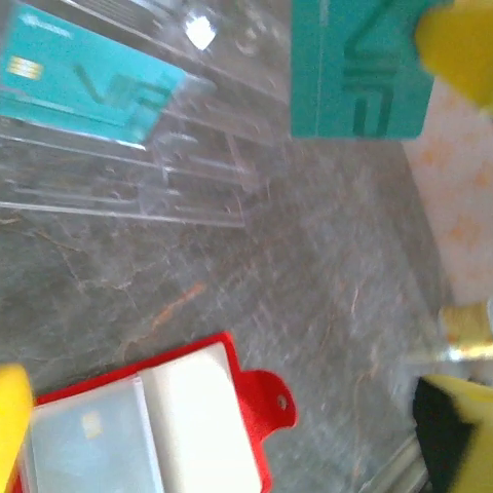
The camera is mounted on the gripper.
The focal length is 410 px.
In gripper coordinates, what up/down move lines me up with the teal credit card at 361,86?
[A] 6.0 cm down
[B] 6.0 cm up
B

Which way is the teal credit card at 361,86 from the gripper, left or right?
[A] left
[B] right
B

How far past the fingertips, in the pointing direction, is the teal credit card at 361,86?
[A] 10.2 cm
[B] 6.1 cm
A

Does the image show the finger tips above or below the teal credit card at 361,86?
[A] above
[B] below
B

